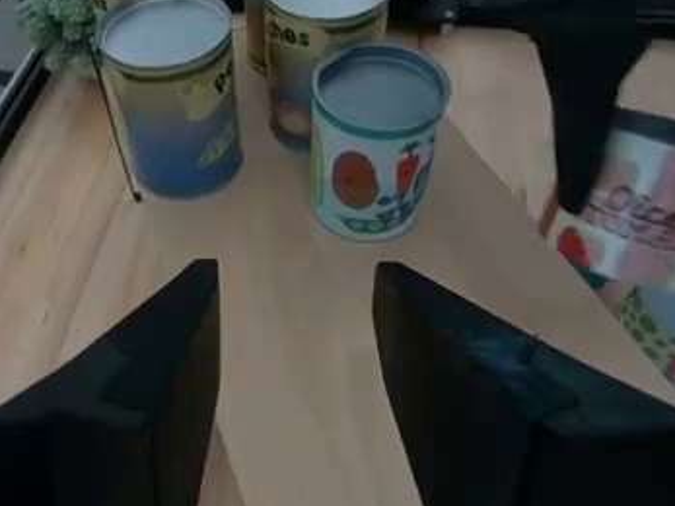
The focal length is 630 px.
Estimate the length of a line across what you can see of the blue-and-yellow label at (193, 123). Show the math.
Real span: about 5.9 cm
Endpoints: (127, 135), (236, 116)
Span in pixels = sqrt((236 - 127)^2 + (135 - 116)^2) = 111 px
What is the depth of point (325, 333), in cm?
30.8
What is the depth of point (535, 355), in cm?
7.2
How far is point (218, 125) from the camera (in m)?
0.34
